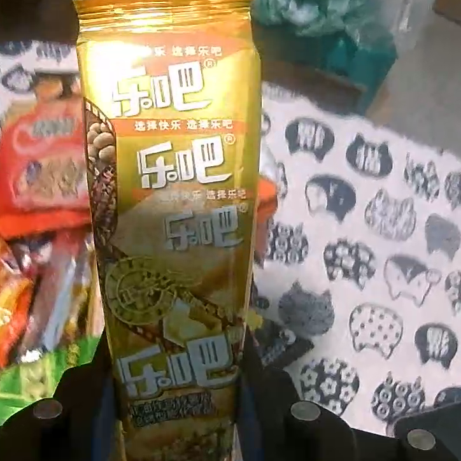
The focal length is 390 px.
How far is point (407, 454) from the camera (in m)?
0.06
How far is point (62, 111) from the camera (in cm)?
22.2
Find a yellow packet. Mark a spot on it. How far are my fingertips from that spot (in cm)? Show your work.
Where the fingertips would meet: at (180, 347), depth ≈ 12.9 cm
Yellow packet: at (169, 66), depth ≈ 7.6 cm
Ahead = object depth − fingertip depth = 7.6 − 12.9 = -5.3 cm
Right of the fingertips ≈ -0.3 cm
Down from the fingertips ≈ -7.2 cm
Straight-line distance = √(ahead² + right² + down²) = √((-5.3)² + (-0.3)² + (-7.2)²) = 8.9 cm
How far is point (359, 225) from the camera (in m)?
0.27
